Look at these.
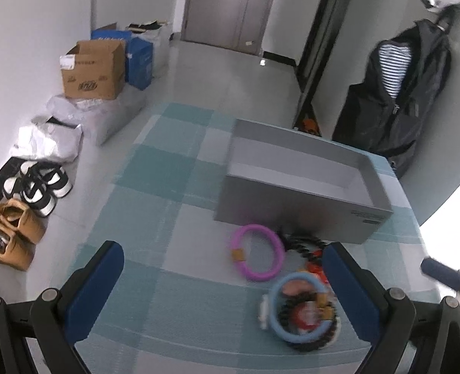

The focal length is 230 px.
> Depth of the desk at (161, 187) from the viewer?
24.2 centimetres
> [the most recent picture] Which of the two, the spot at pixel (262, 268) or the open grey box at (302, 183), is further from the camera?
The open grey box at (302, 183)
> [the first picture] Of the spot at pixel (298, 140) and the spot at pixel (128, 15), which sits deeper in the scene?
The spot at pixel (128, 15)
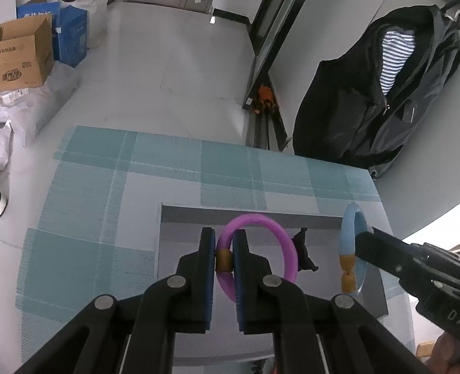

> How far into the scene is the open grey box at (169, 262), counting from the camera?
17.4 centimetres
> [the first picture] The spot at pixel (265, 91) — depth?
152.1 centimetres
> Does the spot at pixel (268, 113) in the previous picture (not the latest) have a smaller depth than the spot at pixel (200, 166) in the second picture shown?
No
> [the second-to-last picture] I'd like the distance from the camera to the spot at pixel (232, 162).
28.7 centimetres
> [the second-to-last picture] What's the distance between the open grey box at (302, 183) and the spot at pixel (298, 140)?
5.7 centimetres
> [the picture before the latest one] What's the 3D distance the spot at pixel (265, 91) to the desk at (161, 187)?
147.8 centimetres
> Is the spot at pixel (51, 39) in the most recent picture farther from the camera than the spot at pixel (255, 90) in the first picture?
No
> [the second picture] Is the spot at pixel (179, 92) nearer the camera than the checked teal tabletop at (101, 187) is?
No
